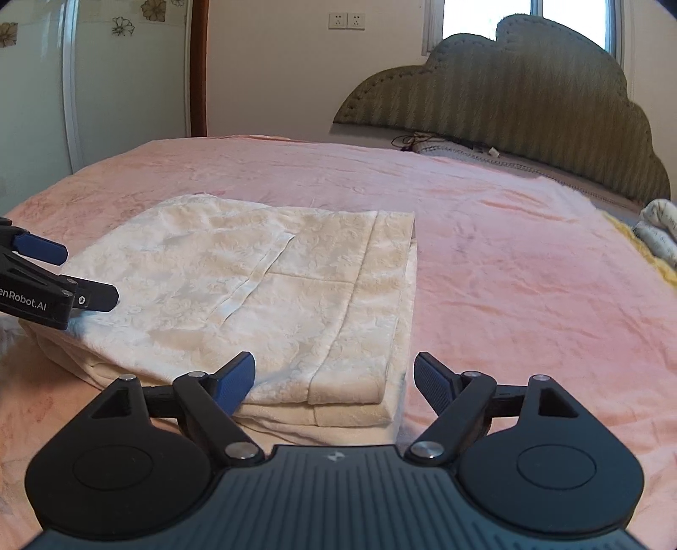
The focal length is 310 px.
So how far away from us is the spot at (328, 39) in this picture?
115.2 centimetres

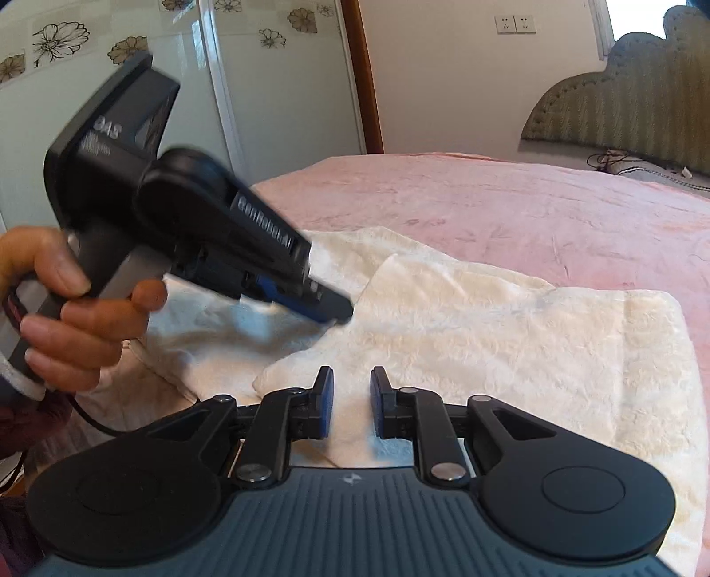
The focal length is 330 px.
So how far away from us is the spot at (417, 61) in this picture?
123.8 centimetres

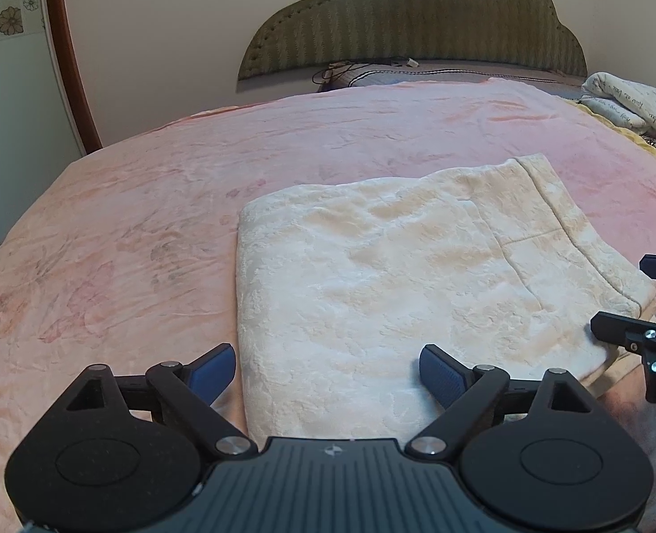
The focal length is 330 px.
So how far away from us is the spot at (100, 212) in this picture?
36.2 centimetres

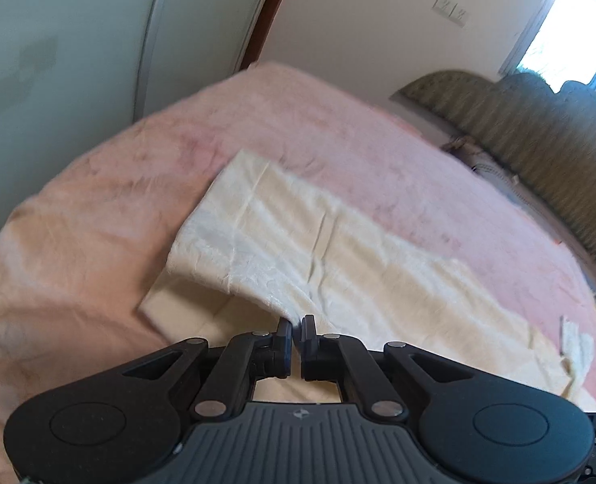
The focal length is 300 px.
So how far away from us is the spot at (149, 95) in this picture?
77.1 centimetres

